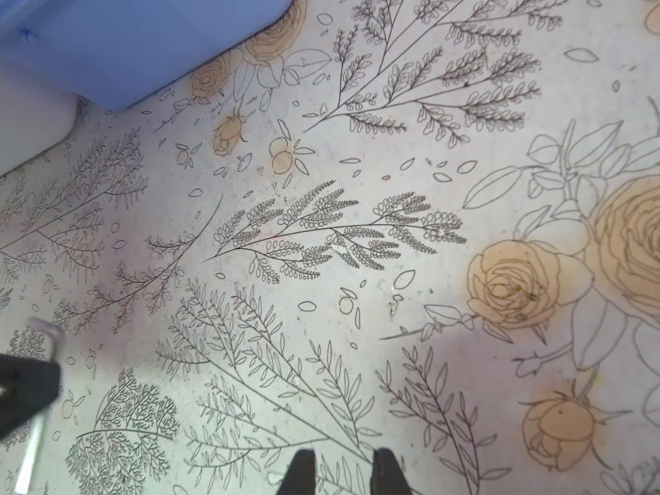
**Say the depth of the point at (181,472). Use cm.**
15.9 cm.

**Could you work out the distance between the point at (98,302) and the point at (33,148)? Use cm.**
12.1 cm.

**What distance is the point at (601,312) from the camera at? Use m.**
0.104 m.

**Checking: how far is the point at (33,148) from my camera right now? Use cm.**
25.6 cm.

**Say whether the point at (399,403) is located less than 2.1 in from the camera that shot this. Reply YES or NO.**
NO.

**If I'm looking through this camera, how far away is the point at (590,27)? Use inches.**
4.8 in.

